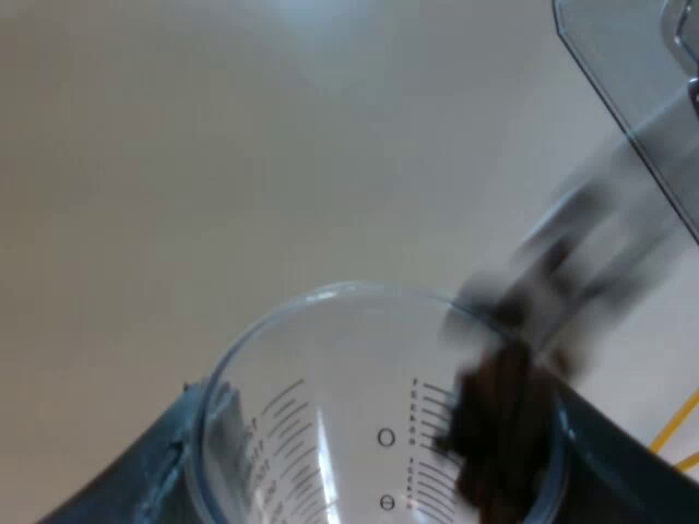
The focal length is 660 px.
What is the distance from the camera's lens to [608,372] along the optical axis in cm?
76.2

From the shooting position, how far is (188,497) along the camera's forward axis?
85mm

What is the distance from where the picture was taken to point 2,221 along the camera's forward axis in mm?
425

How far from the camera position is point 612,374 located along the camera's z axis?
30.07 inches

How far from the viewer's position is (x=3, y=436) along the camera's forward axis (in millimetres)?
451

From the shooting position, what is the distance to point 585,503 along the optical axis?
0.085 metres

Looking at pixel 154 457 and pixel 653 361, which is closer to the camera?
pixel 154 457

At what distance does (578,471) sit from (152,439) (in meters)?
0.058

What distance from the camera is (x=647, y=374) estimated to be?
768 mm

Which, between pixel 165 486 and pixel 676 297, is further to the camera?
pixel 676 297

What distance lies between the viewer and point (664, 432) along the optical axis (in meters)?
0.773

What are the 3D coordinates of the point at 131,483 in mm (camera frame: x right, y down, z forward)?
(-28, 25, 82)

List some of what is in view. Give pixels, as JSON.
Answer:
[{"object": "smoky bean hopper", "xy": [644, 75]}, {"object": "clear measuring glass", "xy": [327, 437]}]

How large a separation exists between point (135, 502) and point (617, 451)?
2.37 inches

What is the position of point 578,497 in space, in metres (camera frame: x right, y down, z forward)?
(0.029, 0.029, 0.087)
